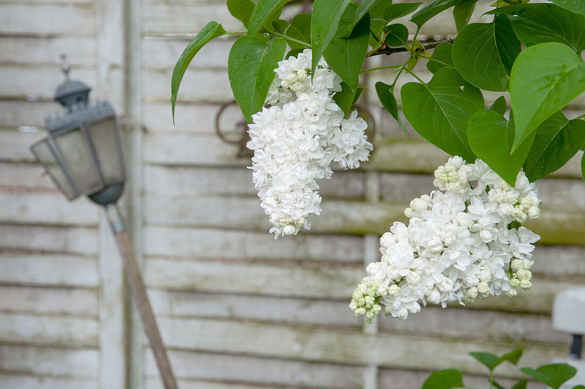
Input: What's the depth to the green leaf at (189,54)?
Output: 43.4 centimetres
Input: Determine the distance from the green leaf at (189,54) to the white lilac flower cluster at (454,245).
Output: 25.6 centimetres
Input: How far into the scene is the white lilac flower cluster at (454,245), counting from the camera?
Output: 40.5 centimetres
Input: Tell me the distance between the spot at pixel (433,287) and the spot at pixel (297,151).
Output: 14.7 centimetres
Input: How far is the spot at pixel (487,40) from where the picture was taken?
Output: 42.6 centimetres
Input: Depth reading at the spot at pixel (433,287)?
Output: 40.9 centimetres
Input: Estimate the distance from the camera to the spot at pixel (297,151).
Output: 42.5 centimetres
